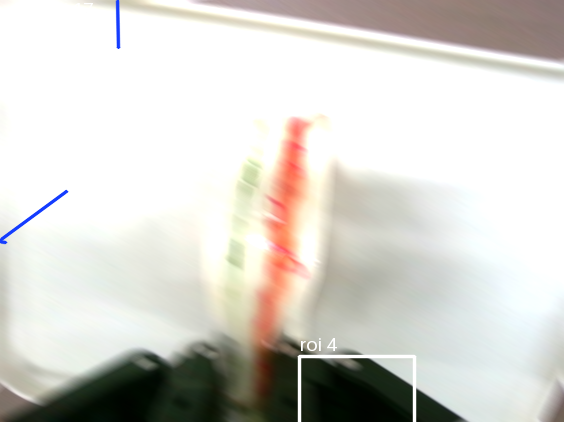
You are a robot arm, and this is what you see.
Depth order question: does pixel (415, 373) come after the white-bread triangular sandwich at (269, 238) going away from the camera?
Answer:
Yep
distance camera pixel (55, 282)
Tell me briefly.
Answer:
Pixel (55, 282) lies at roughly 0.225 m from the camera.
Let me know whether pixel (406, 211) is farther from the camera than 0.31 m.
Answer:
Nope
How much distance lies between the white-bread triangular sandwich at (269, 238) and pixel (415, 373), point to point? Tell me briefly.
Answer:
Straight-line distance, the white-bread triangular sandwich at (269, 238) to pixel (415, 373): 0.172 m.
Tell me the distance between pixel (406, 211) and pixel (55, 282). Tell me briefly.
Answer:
Pixel (406, 211) and pixel (55, 282) sit about 0.230 m from each other.
